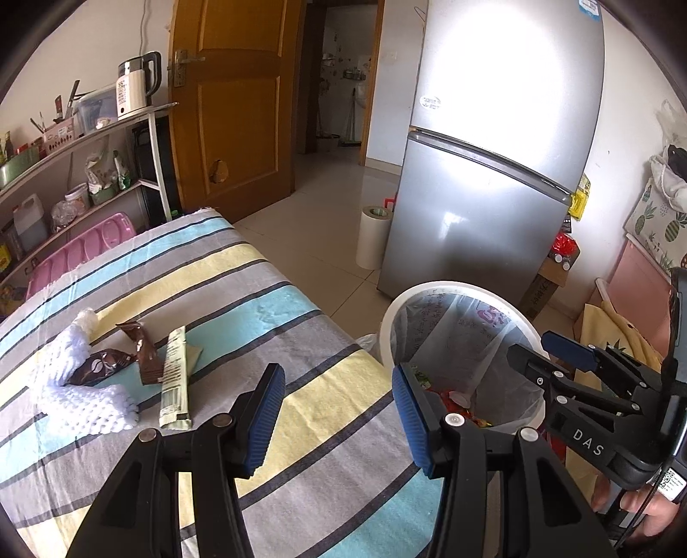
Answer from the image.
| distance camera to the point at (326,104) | 262.6cm. |
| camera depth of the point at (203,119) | 85.8cm. |
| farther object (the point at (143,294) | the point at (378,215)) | The point at (378,215). |
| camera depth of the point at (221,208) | 122.7cm. |
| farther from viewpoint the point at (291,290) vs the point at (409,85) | The point at (409,85). |
